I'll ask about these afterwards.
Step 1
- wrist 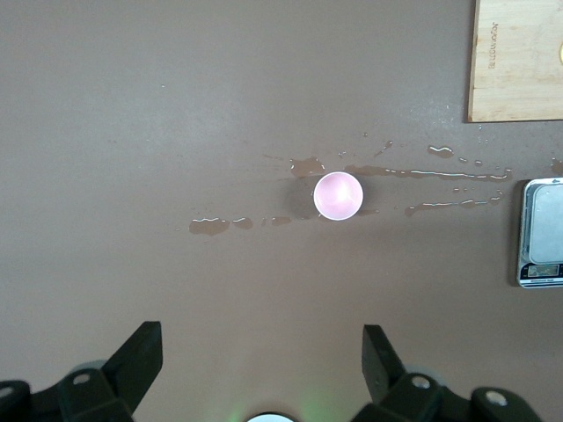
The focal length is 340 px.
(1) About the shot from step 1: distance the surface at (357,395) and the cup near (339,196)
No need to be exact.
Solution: 428 mm
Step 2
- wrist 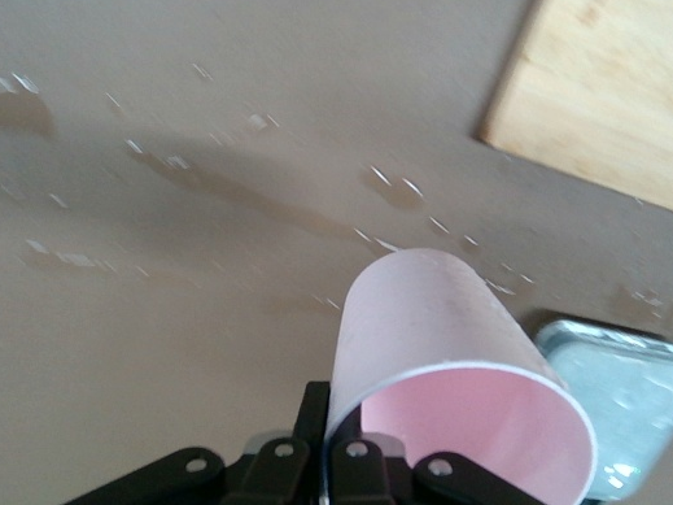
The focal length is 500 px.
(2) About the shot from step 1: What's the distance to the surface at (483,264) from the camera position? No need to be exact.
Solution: 642 mm
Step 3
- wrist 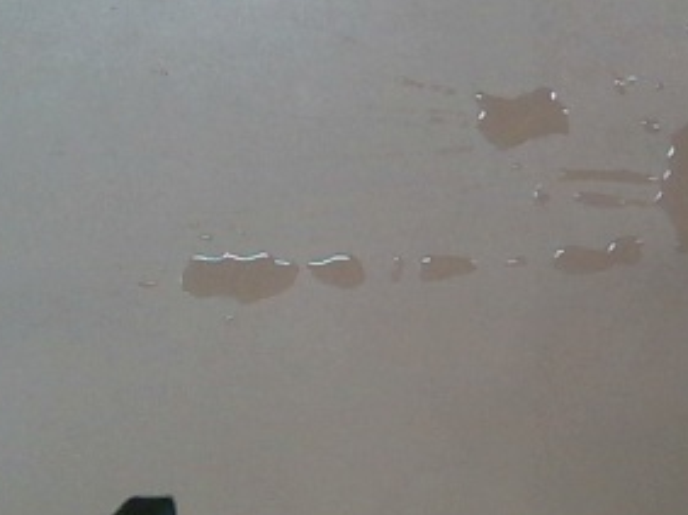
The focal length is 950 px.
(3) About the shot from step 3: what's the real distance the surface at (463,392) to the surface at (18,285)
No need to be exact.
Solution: 298 mm
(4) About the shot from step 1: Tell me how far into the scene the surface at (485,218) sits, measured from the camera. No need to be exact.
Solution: 624 mm
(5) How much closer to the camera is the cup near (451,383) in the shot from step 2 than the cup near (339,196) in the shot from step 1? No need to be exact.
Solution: 382 mm
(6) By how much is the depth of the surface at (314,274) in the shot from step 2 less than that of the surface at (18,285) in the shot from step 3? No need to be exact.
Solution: 304 mm
